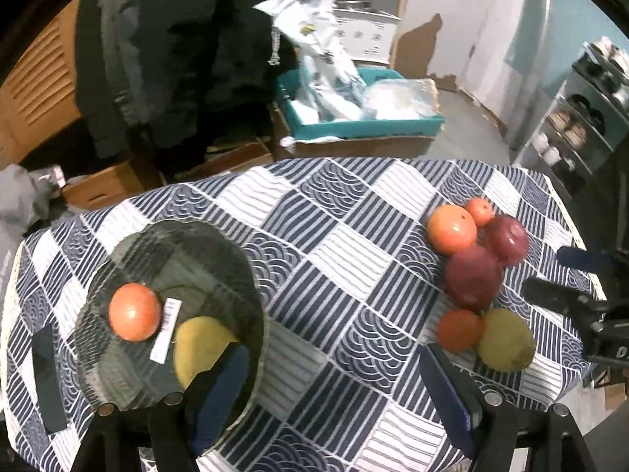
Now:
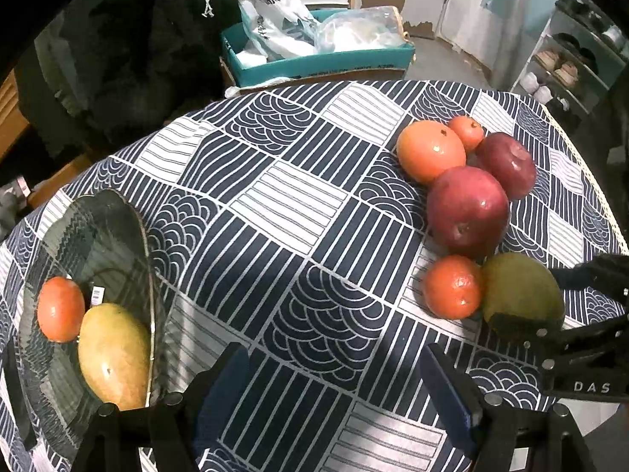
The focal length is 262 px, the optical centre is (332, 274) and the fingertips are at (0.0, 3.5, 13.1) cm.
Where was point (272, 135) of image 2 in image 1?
[336, 200]
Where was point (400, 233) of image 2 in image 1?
[425, 289]
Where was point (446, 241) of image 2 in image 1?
[456, 298]
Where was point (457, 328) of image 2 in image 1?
[459, 358]
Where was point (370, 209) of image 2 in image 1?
[405, 270]
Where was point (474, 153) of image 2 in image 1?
[483, 228]
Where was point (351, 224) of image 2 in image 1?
[392, 280]
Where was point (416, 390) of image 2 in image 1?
[429, 399]
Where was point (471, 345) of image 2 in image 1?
[468, 371]
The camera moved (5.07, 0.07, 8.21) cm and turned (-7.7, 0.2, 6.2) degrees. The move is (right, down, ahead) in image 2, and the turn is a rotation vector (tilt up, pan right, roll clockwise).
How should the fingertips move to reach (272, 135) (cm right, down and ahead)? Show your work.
Match in image 1: (336, 200)
Lens distortion: too large to triangulate
Depth ~ 22.7 cm
Right of the camera ~ -5.9 cm
Down from the camera ~ -13.7 cm
From the fingertips = (right, down, depth) - fingertips = (-5.9, -13.7, 22.7) - (0.0, 3.5, 13.1) = (-5.9, -17.2, 9.6) cm
Between the fingers? no
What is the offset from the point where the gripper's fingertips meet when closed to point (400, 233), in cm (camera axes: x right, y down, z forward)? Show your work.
Match in image 1: (425, 289)
Lens distortion: too large to triangulate
Depth ~ 21.6 cm
Right of the camera ~ 5.8 cm
Down from the camera ~ -3.5 cm
From the fingertips = (right, down, depth) - fingertips = (5.8, -3.5, 21.6) - (0.0, 3.5, 13.1) = (5.8, -7.0, 8.5) cm
Between the fingers? no
